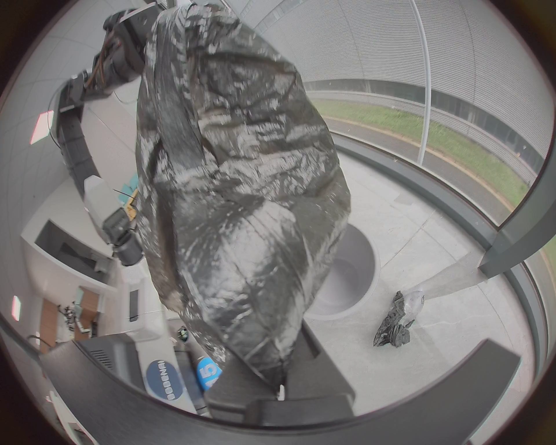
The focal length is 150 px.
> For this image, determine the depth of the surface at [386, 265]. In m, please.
0.402 m
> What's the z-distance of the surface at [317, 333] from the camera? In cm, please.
40.7 cm
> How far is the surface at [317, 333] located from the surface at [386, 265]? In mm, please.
308 mm
